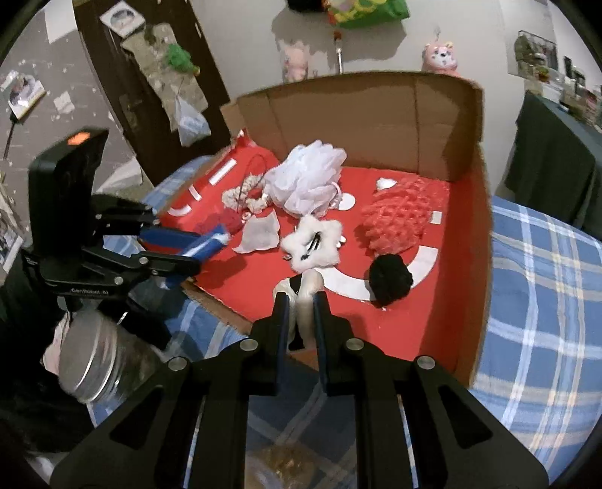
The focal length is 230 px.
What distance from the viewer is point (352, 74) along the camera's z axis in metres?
0.22

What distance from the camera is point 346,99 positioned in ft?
0.81

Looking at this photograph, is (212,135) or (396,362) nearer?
(396,362)

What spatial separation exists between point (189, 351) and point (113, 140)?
1.27 metres

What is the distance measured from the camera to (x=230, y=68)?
1238 millimetres

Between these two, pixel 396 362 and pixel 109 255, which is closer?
pixel 396 362

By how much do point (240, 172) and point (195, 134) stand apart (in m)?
1.12

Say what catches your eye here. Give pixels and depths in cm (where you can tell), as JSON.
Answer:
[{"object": "plaid cloth", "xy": [545, 301]}, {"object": "door", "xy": [131, 88], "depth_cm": 84.6}]

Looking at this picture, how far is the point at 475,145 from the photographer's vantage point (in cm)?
18.2

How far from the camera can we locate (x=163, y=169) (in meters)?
1.20

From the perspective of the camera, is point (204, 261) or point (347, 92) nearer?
point (204, 261)

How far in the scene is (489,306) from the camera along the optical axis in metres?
0.08

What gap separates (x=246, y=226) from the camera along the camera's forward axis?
26.0 centimetres

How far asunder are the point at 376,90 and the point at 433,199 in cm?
14.5

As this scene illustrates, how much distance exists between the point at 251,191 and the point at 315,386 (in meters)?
0.24

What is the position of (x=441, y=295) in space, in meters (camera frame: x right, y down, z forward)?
(0.116, 0.046, 0.159)

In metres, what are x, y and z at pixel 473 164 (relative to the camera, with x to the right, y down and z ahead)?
(0.190, -0.082, 0.191)

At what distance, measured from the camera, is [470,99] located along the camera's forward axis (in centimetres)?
15.8
